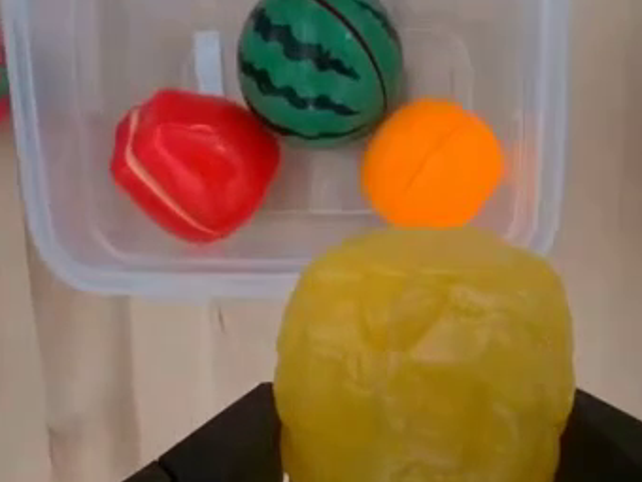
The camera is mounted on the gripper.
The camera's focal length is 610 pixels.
Operator: the move from the striped green melon at (x=318, y=57) to the orange ball at (x=431, y=163) in camera left/right, up/down, forward/back? In cm, please.
Robot: right by 3.8 cm, down by 3.1 cm and forward by 1.2 cm
Operator: Taking the red pepper as the reference point, is the striped green melon to the right or to the left in the picture?
Robot: right
Operator: Going by the image alone, is the yellow pineapple toy on the right or the left of the red pepper?
Robot: right
Operator: To reach the red pepper, which is stationary, would the yellow pineapple toy move closer to the camera or farther from the camera?
Robot: farther
